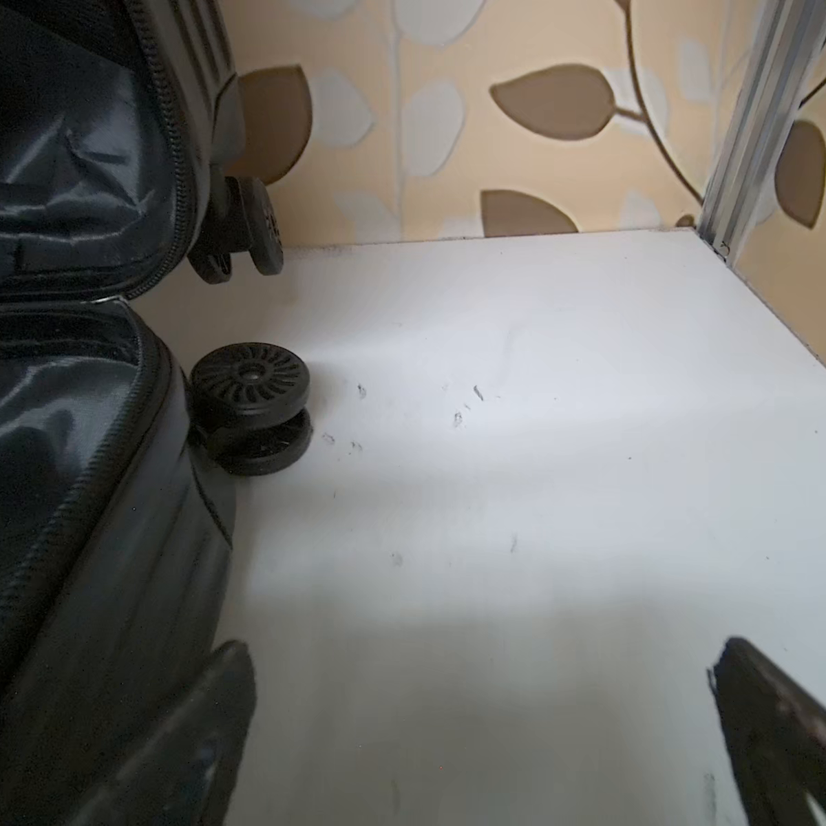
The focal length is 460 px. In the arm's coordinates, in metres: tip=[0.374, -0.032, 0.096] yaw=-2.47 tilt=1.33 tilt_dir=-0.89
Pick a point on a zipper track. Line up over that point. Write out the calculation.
Zipper track: at (0, 643)
Going straight down, the gripper lands at: (486, 793)
Error right in the picture ≈ -0.092 m
Error up in the picture ≈ -0.001 m
Picture right, in the arm's axes = (cos(yaw), sin(yaw)) = (cos(-2.47), sin(-2.47)) = (-0.783, -0.622)
Picture up, in the arm's axes = (-sin(yaw), cos(yaw)) = (0.622, -0.783)
Move = error right × picture right + error up × picture up = -0.092 × (-0.783, -0.622) + (-0.001) × (0.622, -0.783) = (0.071, 0.058) m
New position = tip + move = (0.374, -0.032) + (0.071, 0.058) = (0.445, 0.026) m
Distance to move = √(0.071² + 0.058²) = 0.092 m
Lined up already (within 0.02 m)? 0.092 ≥ 0.02, so no
